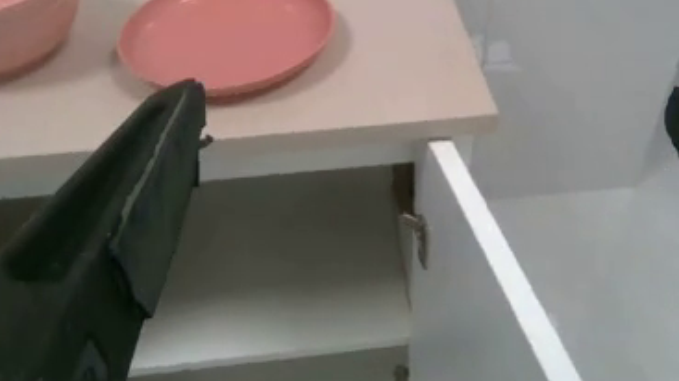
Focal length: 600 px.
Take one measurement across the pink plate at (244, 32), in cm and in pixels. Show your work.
Real size: about 16.6 cm
Edge pixels: (118, 47), (331, 23)
Size in pixels = sqrt((331 - 118)^2 + (47 - 23)^2) = 214 px
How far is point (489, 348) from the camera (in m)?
0.41
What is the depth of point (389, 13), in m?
0.54
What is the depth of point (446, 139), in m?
0.46
